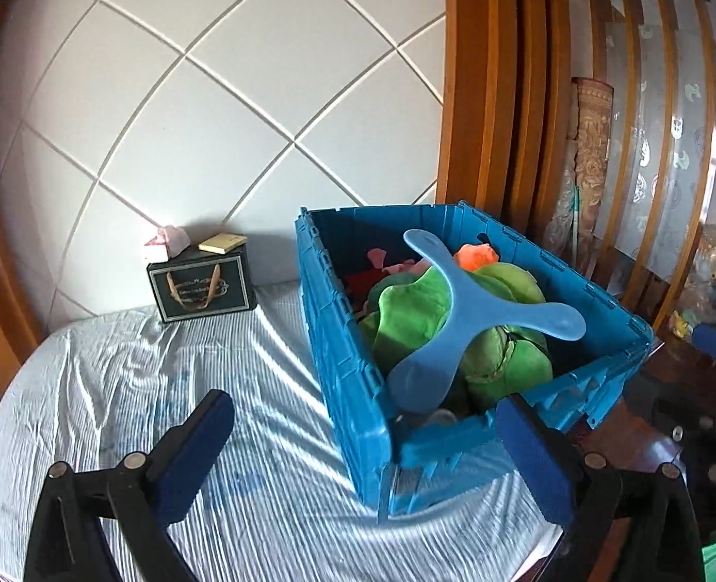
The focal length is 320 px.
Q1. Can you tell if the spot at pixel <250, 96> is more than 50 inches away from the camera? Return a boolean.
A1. false

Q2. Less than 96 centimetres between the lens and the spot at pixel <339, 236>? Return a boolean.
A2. true

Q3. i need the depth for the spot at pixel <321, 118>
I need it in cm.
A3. The spot at pixel <321, 118> sits about 77.4 centimetres away.

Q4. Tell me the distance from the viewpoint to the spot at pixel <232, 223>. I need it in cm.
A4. Roughly 83.5 centimetres from the viewpoint.

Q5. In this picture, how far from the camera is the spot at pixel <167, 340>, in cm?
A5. Depth: 71.0 centimetres.

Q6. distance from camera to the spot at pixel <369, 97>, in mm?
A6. Depth: 778 millimetres.

